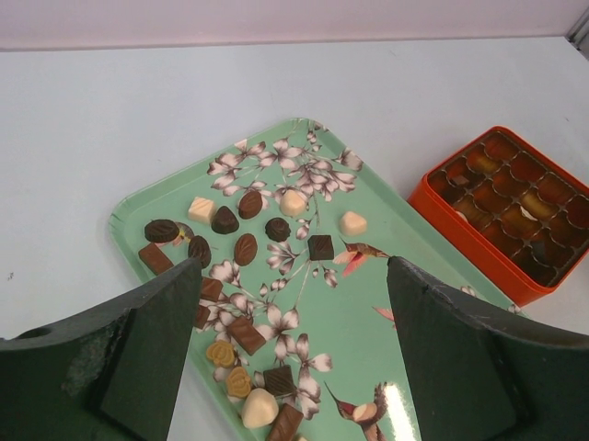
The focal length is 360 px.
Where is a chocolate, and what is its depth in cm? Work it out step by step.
Location: (277, 227)
Edges: (265, 229), (290, 229)
Apparent span = 290 − 265 = 25 px
Physical span ≈ 2.8 cm
Distance from the camera = focal length × physical span / apparent span = 360 × 2.8 / 25 = 40.3 cm
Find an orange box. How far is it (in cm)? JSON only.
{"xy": [506, 206], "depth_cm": 43.7}
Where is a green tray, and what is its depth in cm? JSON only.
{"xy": [338, 342], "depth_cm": 36.3}
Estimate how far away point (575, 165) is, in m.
0.552
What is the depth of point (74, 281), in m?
0.363
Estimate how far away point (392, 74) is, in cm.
61.8
